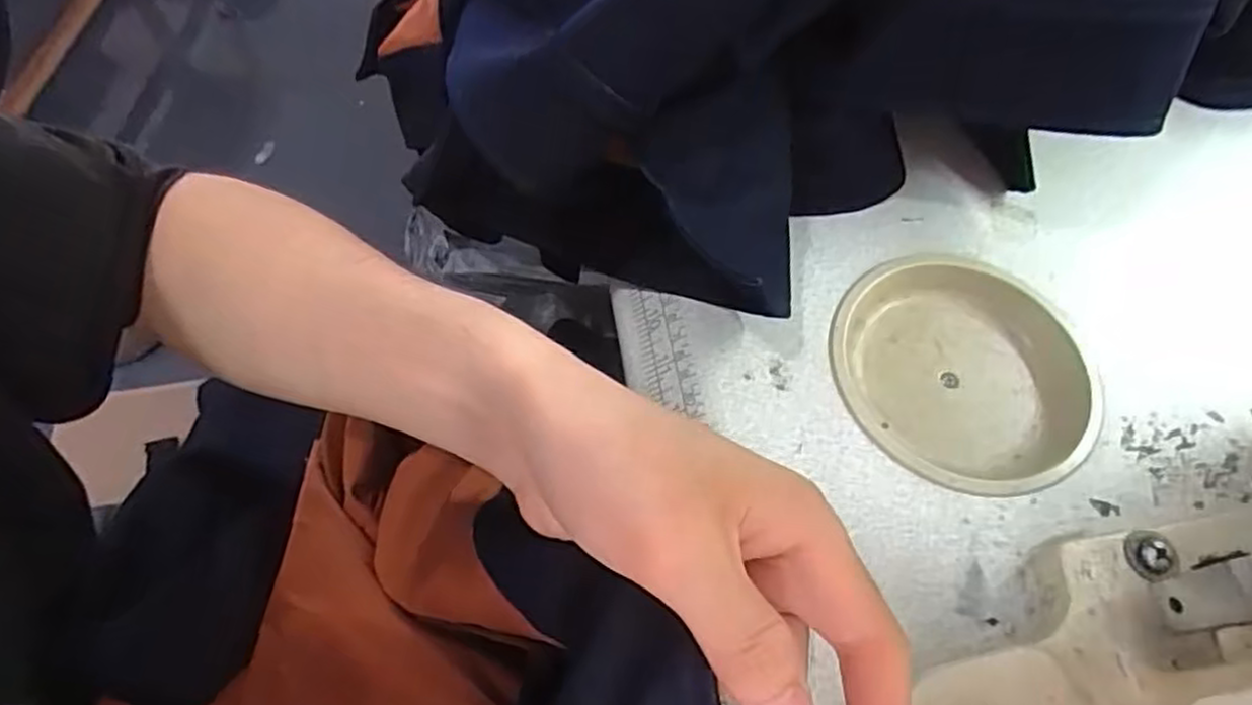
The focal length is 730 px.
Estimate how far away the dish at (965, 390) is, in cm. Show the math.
Endpoints: (833, 376), (1100, 376)
Real size ≈ 12.6 cm
Apparent size = 1100 − 833 = 267 px
Distance from the camera = focal length × real size / apparent size = 730 × 12.6 / 267 = 34.4 cm
